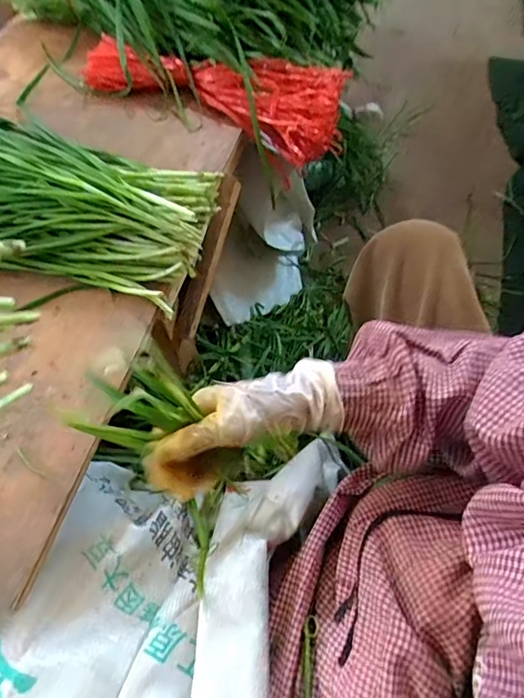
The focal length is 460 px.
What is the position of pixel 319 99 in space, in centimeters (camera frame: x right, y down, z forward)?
(6.7, -28.8, 52.9)

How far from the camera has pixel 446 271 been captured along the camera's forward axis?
55.3 centimetres

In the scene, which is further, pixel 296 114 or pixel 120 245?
pixel 296 114

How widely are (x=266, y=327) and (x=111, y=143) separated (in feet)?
1.146

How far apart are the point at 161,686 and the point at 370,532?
0.647 ft

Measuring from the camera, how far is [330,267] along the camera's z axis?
1009mm

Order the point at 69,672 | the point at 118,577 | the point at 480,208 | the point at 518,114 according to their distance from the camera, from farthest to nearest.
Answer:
the point at 518,114
the point at 480,208
the point at 118,577
the point at 69,672

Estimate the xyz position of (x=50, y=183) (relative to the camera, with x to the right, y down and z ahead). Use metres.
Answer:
(-0.201, -0.157, 0.436)

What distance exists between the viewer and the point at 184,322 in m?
0.578

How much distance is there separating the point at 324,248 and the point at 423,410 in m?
0.736

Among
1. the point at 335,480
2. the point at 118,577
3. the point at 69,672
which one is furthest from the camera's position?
the point at 335,480

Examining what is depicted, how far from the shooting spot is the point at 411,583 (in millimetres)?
331

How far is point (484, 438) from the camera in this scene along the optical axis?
29.3 centimetres

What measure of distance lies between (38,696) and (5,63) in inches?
29.89

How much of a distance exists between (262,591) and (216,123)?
0.519 meters

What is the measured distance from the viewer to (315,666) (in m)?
0.362

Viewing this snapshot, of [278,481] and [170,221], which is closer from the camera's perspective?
[170,221]

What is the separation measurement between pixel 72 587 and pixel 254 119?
21.11 inches

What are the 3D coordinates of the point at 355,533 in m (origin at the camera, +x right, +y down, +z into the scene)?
(0.080, 0.157, 0.391)

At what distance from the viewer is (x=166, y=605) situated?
0.402 metres

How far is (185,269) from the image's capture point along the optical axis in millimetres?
465

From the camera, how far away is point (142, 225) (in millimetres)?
439

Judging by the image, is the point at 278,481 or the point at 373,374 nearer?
the point at 373,374
